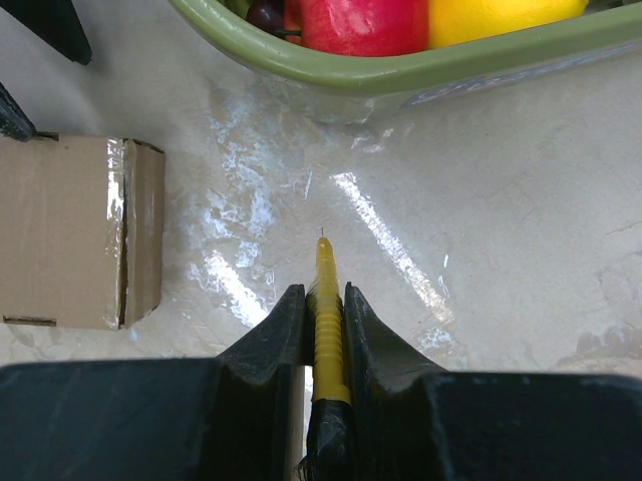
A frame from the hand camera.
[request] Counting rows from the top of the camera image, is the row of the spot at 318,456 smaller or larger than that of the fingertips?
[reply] larger
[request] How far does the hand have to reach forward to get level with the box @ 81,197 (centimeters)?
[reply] about 7.9 centimeters
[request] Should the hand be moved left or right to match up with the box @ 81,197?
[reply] left
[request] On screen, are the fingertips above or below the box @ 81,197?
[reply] below
